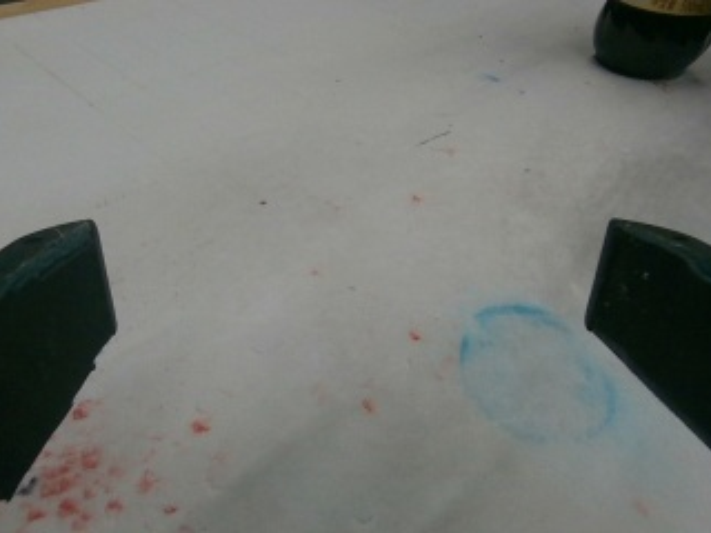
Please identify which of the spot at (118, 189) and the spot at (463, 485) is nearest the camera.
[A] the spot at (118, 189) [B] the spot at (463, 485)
B
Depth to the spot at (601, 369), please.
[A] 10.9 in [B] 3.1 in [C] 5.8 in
C
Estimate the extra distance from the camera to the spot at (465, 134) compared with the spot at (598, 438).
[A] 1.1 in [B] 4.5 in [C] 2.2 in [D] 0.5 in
B
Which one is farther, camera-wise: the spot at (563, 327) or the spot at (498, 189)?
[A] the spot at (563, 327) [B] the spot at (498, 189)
B
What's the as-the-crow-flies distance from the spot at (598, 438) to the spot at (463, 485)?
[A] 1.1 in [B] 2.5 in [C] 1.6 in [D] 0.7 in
C
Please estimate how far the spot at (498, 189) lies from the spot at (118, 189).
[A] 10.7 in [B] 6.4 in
B
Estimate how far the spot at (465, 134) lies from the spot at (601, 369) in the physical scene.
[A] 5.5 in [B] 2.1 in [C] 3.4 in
A
